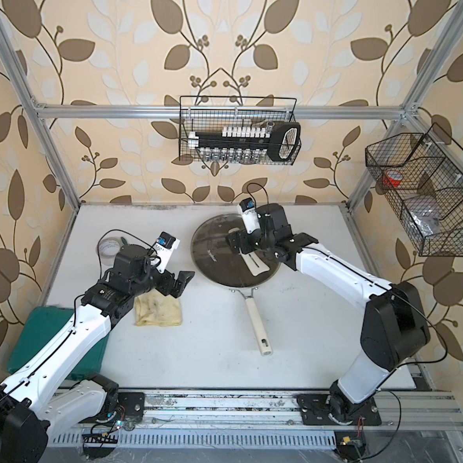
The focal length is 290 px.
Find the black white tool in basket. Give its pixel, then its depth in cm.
(234, 142), 84.7 cm
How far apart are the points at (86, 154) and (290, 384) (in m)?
1.018
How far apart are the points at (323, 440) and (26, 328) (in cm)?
85.9
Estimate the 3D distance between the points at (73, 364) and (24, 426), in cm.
11.0
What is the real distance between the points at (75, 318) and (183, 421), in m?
0.442
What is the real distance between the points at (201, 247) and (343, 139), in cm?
64.4
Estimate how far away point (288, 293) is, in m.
0.975
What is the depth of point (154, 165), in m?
1.115
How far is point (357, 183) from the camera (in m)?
1.177
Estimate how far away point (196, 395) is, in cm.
78.3
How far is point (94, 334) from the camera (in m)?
0.510
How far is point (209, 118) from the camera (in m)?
0.936
